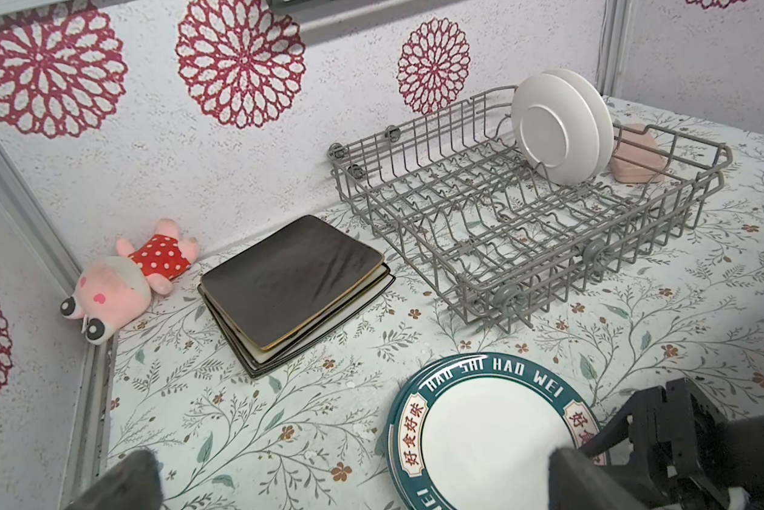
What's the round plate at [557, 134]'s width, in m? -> 0.129 m
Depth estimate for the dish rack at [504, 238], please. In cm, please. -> 62.1 cm
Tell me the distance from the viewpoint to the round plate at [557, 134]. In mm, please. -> 645 mm
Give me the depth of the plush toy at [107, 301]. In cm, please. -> 59.4 cm
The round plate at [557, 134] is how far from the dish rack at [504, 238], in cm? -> 18.2 cm
